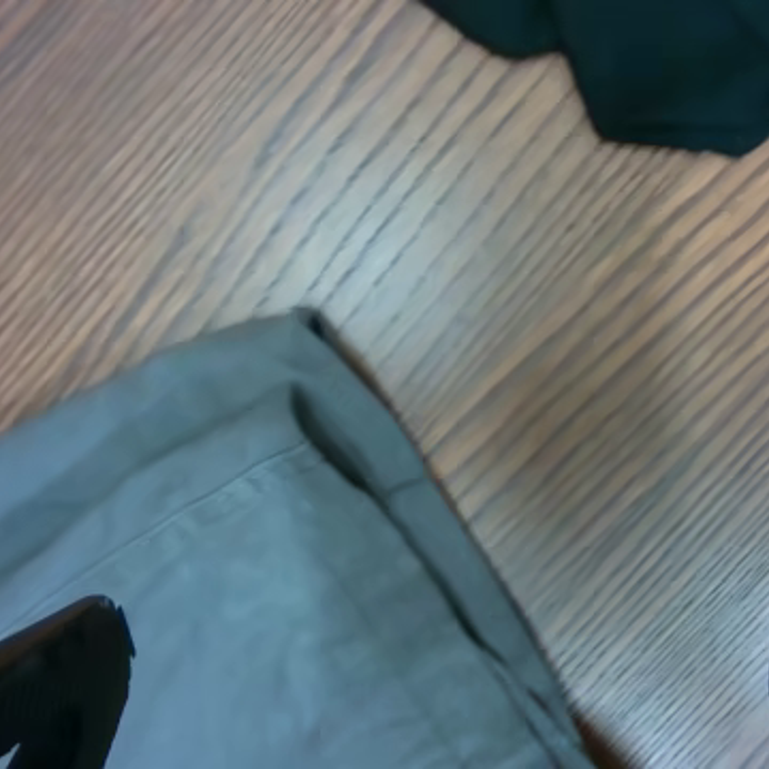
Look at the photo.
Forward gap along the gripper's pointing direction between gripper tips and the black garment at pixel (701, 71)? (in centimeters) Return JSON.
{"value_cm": 18.1}
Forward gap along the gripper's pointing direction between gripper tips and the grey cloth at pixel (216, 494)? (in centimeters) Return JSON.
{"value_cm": 14.2}
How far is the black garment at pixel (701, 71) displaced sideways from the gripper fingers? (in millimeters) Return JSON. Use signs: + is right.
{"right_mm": 82}
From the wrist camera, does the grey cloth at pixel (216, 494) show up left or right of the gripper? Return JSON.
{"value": "left"}
